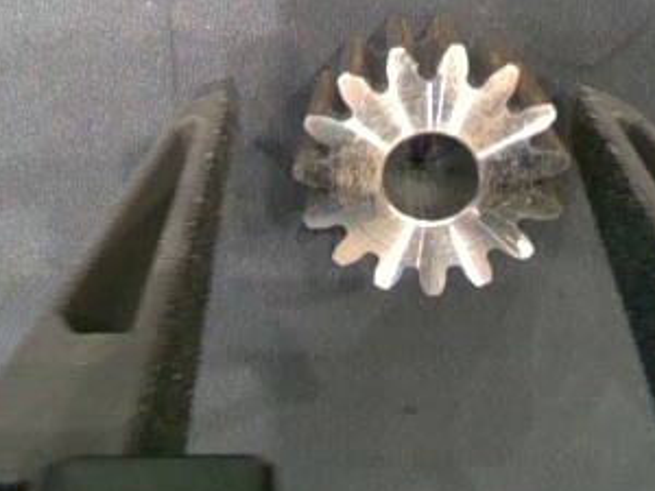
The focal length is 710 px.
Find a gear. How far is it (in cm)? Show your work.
Position in the image: (426, 166)
Edge pixels: (334, 250), (523, 72)
Apparent span = sqrt((523 - 334)^2 + (250 - 72)^2) = 260 px
Physical span: about 4.0 cm
Depth = focal length * physical span / apparent span = 710 * 4.0 / 260 = 10.9 cm
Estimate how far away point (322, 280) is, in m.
0.144
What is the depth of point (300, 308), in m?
0.146
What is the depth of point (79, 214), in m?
0.141
